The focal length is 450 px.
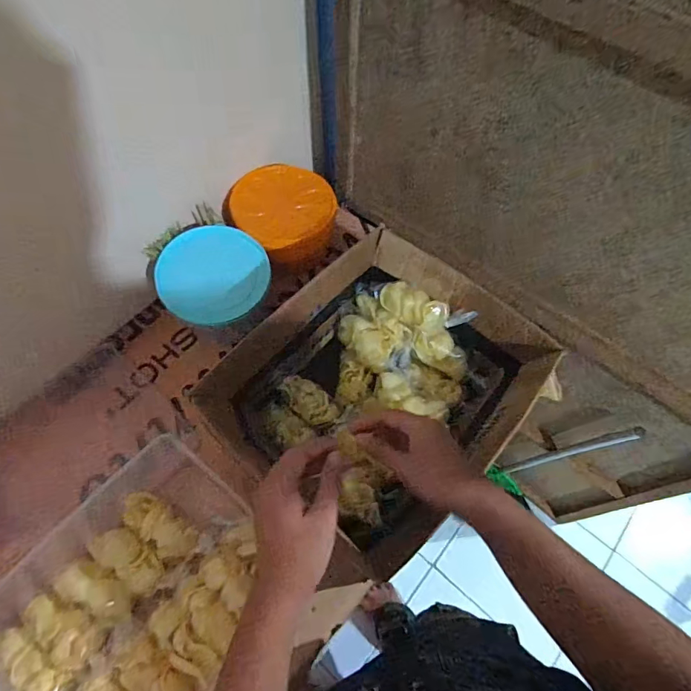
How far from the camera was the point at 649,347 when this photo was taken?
0.724m

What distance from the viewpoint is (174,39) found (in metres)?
0.694

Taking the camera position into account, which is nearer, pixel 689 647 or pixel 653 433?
pixel 689 647

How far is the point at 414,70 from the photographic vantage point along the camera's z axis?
0.670m

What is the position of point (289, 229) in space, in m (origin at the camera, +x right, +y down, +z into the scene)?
(-0.105, -0.217, 0.845)

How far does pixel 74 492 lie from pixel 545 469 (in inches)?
45.08

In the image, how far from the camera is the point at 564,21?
486 mm

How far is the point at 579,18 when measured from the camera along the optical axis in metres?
0.476

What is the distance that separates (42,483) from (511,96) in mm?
920

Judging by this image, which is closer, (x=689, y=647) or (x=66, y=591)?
(x=689, y=647)

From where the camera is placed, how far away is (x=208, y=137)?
0.799 m

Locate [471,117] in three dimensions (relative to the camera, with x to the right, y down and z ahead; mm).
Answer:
(186, -337, 666)

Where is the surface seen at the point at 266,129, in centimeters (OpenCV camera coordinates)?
(-15.0, -40.8, 84.9)

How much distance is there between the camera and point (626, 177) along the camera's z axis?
0.574 meters

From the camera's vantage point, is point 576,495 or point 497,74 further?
point 576,495

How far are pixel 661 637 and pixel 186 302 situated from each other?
2.365 ft

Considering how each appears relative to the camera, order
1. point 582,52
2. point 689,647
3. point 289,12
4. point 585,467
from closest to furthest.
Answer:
point 689,647, point 582,52, point 289,12, point 585,467

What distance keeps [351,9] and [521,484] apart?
4.284 feet

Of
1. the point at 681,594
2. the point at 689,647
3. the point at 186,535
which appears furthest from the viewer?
the point at 681,594

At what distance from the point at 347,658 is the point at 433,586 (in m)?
0.315

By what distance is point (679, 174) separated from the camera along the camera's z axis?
1.767 feet

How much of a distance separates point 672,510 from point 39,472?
1714mm

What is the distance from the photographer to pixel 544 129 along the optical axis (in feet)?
1.988
